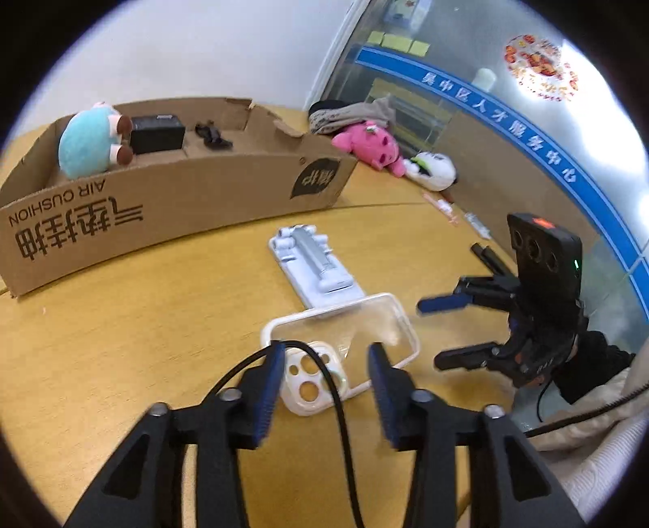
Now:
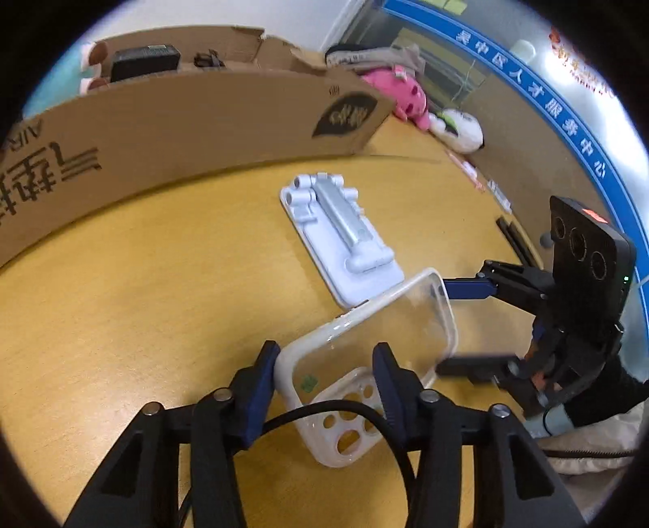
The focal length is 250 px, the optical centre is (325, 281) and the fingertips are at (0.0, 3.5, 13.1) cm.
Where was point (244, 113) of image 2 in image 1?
[239, 185]
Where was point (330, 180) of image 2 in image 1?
[304, 229]
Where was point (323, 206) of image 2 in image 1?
[301, 249]
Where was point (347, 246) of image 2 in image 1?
[317, 274]
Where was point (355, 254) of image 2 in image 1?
[322, 278]
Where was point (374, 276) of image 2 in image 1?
[339, 294]
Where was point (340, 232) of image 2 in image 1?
[312, 266]
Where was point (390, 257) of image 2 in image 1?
[350, 280]
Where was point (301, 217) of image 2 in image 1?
[284, 257]
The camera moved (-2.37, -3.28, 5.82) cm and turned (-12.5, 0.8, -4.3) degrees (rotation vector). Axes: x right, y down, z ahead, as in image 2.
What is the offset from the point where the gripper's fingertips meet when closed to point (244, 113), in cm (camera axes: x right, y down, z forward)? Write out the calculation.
In image 1: (239, 185)
Lens distortion: too large to triangulate
Depth by eye ≈ 12.9 cm
Right of the camera ≈ -5.3 cm
Down from the camera ≈ -10.8 cm
Offset = (right, down, depth) - fingertips = (-5.3, -10.8, 12.9) - (0.0, 3.5, 13.1) = (-5.3, -14.3, -0.2) cm
Would the fingertips close on that exact spot? no
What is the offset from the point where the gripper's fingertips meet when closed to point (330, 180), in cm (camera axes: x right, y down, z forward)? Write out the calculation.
In image 1: (304, 229)
Lens distortion: small
Corrected for the turn = (304, 229) rotated by (12.5, -0.8, 4.3) degrees = (305, 167)
Shift in x = 305 - 330 = -25 px
Pixels from centre = 305 - 325 = -20 px
Depth = (focal length * move right - pixels from centre * move ahead) / shift = (250 * (-2.37) - (-20) * 5.82) / (-25) = (-592.5 - (-116.4)) / (-25) = -476.1 / (-25) = 19.0 cm
Right of the camera ≈ 0.4 cm
Down from the camera ≈ -8.1 cm
Offset = (right, down, depth) - fingertips = (0.4, -8.1, 19.0) - (0.0, 3.5, 13.1) = (0.4, -11.6, 5.9) cm
Would the fingertips close on that exact spot? no
